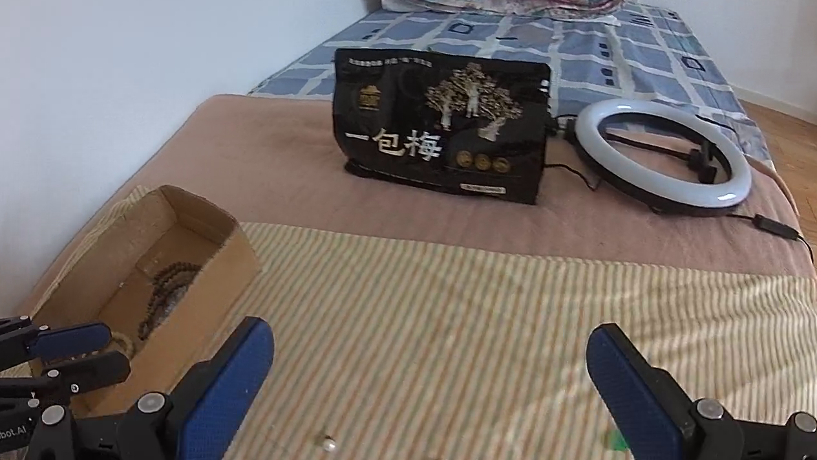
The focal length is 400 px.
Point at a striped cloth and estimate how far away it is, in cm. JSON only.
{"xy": [414, 354], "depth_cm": 29.7}
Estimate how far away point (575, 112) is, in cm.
57.5
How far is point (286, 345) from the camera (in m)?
0.309
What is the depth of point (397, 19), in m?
1.057
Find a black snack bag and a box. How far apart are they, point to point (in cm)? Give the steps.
Black snack bag: pixel (432, 120), depth ≈ 41.0 cm
Box: pixel (173, 226), depth ≈ 42.0 cm
Gap in the image plane ≈ 33.7 cm
Depth gap = 42.0 − 41.0 = 1.0 cm
Total distance = √(gap in the image plane² + depth gap²) = √(33.7² + 1.0²) = 33.7 cm
